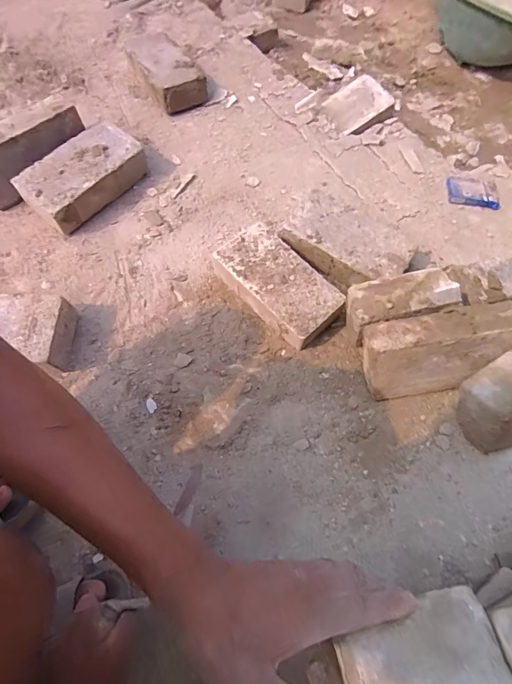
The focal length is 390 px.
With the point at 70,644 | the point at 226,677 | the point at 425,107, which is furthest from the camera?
the point at 425,107

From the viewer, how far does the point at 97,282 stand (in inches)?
26.22

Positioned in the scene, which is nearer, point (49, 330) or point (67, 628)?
point (67, 628)

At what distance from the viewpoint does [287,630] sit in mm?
237

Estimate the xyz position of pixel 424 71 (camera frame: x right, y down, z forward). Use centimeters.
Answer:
(43.4, -69.5, 98.4)

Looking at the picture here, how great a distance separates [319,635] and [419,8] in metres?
1.425

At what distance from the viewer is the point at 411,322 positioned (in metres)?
0.540

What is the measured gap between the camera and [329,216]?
65.7 centimetres

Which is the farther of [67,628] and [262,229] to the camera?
[262,229]

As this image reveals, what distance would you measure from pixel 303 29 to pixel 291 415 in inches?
42.92

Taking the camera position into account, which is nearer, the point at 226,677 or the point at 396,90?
the point at 226,677

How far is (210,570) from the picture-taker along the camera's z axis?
24.5 cm

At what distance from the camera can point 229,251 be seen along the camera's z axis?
631 millimetres

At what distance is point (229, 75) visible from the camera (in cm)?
87.0

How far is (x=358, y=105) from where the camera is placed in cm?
80.8

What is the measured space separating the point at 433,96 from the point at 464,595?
3.529 feet

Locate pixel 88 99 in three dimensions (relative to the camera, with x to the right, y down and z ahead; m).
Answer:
(-0.367, -0.532, 0.842)

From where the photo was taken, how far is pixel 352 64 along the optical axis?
0.973m

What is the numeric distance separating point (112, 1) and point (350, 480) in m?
1.278

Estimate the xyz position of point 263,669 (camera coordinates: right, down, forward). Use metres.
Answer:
(0.005, 0.192, 0.230)

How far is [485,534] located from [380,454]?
5.73 inches

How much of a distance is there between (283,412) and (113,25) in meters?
1.046

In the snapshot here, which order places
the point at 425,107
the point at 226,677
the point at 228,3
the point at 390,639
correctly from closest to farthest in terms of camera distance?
the point at 226,677 → the point at 390,639 → the point at 425,107 → the point at 228,3
